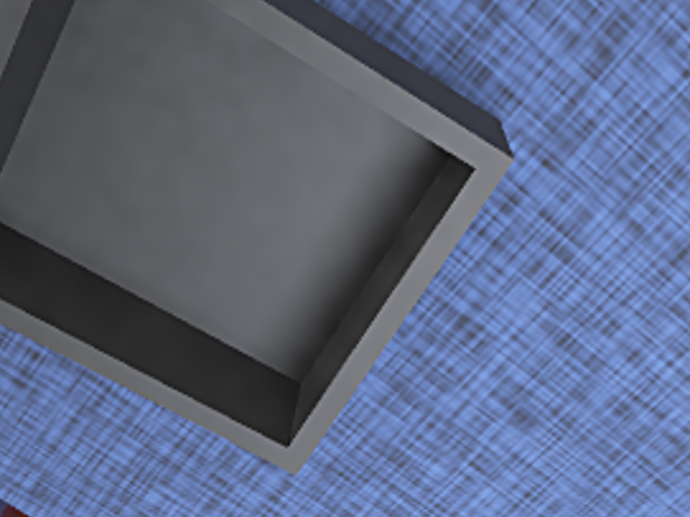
Give me the depth of the tray at (194, 171). Use cm. No need to be exact. Leave out the unit.
31
I want to know how far the spot at (485, 459) is from the camera. Use cm. No need to be exact. Leave out the unit.
35
Distance of the spot at (6, 449) from the lens (cm)? No need to be exact. Leave out the unit.
36
Please report the distance between the lens and the spot at (304, 212). Use cm. No need to be exact. Leave out the unit.
31
Does the gap between the lens and the spot at (395, 383) exceed 70 cm? Answer yes or no.
No
How far off is the spot at (268, 436) from whoever took this picture (cm)? No need to be exact. Leave out the unit.
30
